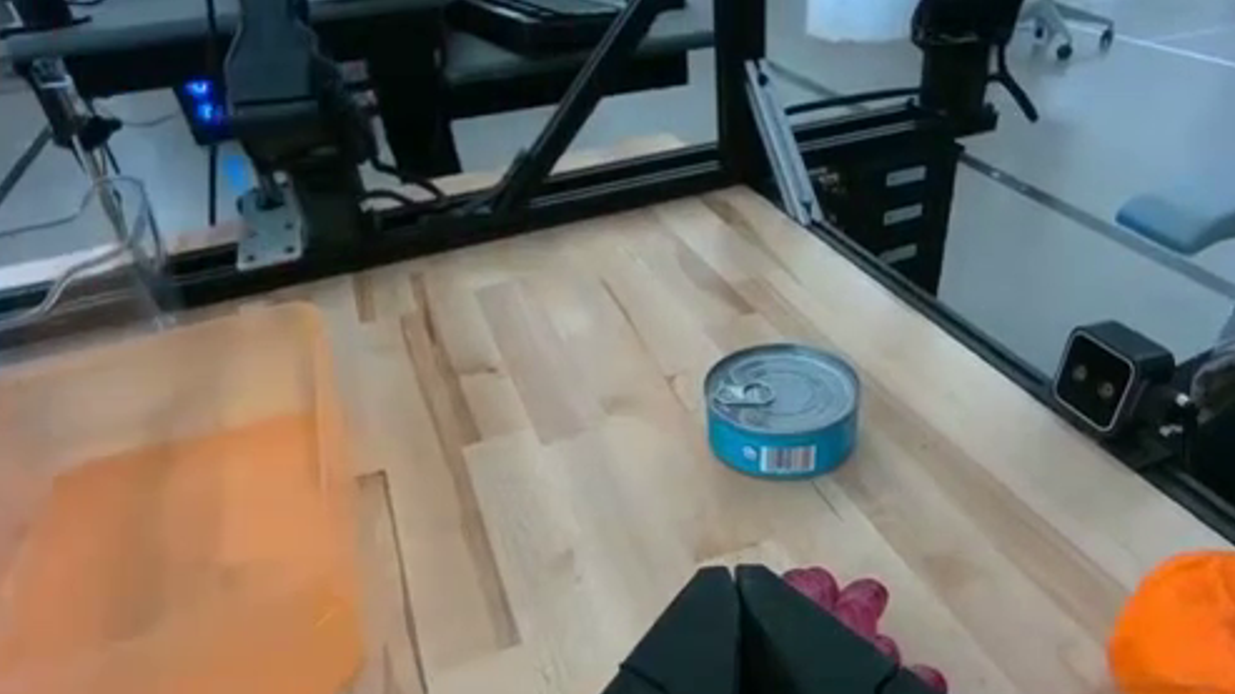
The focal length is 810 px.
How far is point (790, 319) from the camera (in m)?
0.561
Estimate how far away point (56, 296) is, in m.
0.616
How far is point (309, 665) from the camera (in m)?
0.331
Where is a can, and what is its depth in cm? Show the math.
Pixel: (780, 387)
Endpoints: (707, 410), (857, 410)
Span in pixels = 857 - 707 = 150 px
True span ≈ 7.8 cm
Depth = focal length × true span / span in pixels = 810 × 7.8 / 150 = 42.1 cm
